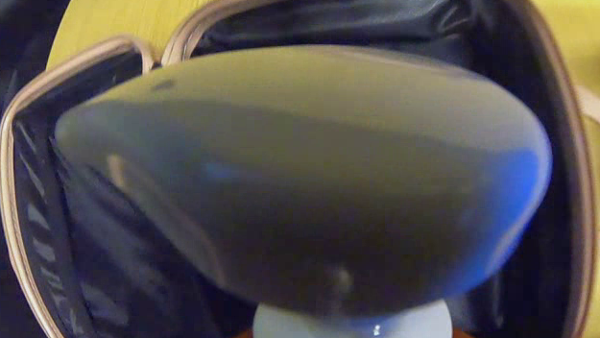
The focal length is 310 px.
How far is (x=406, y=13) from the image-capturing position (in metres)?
0.162

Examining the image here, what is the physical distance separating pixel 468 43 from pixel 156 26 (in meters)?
0.281

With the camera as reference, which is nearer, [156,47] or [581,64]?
[581,64]

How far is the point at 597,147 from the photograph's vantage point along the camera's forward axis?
0.551 feet

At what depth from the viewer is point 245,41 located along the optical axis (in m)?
0.177

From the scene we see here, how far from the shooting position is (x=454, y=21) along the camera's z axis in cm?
15.9

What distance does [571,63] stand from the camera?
0.588 ft

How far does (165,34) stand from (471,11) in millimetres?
261

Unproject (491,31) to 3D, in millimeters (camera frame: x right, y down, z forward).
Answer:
(113, -101, 149)

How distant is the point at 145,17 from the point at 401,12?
26.1cm

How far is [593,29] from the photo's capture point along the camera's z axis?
0.165m

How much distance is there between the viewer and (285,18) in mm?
170

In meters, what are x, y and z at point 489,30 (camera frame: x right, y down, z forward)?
(0.112, -0.102, 0.150)

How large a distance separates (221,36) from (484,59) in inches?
6.60

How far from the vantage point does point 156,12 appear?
0.847 feet

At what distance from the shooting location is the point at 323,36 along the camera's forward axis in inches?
6.89

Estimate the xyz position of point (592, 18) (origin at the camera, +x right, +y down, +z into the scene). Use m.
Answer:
(0.275, -0.179, 0.163)

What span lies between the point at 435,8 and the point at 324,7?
69 millimetres

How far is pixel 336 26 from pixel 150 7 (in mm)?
231
